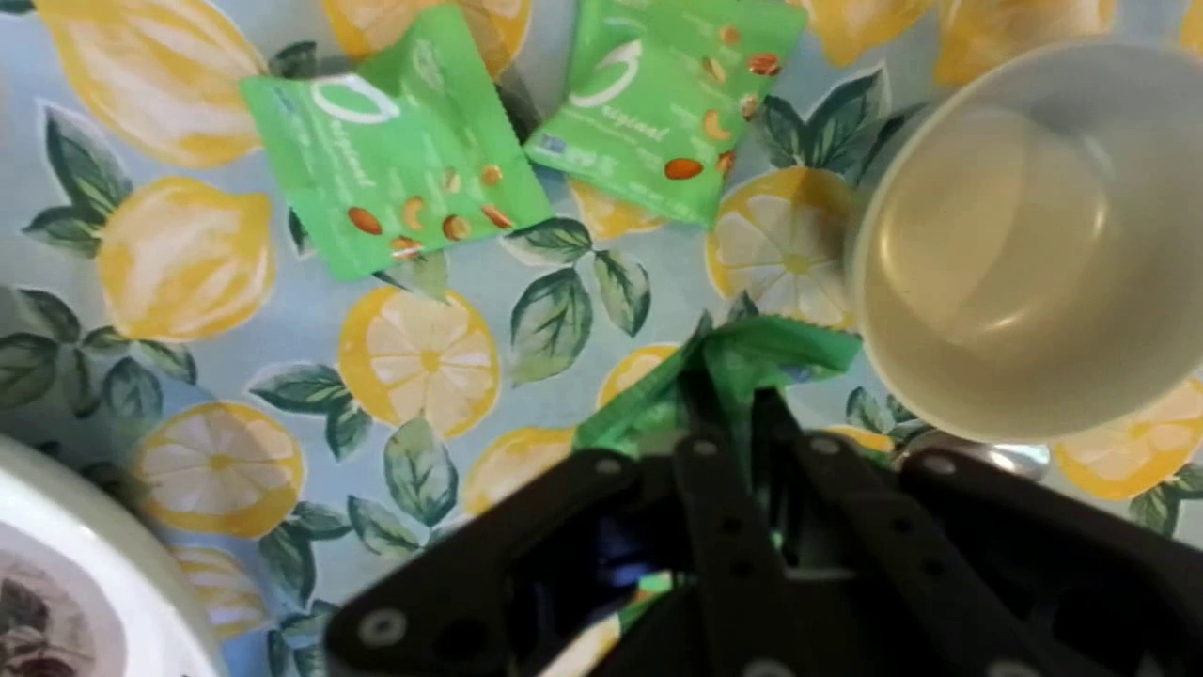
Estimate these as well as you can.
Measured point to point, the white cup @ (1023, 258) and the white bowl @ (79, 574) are 0.473 m apart.
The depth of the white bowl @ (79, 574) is 0.347 m.
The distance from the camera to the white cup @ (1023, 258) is 0.297 m.
